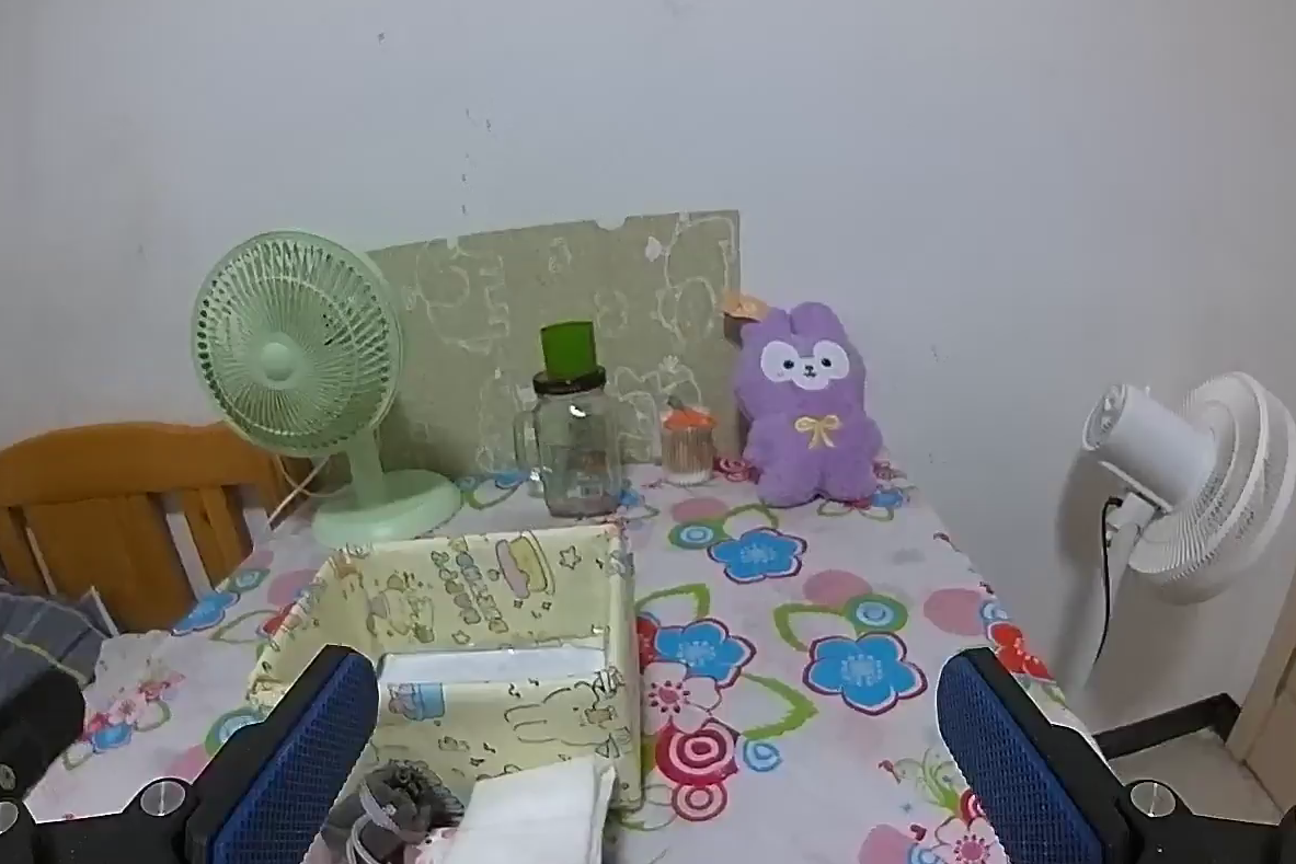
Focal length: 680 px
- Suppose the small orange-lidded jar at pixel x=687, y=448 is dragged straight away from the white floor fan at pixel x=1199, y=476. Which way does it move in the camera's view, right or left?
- left
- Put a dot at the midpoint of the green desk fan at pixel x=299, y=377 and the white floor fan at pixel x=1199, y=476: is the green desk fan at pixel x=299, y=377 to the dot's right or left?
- left
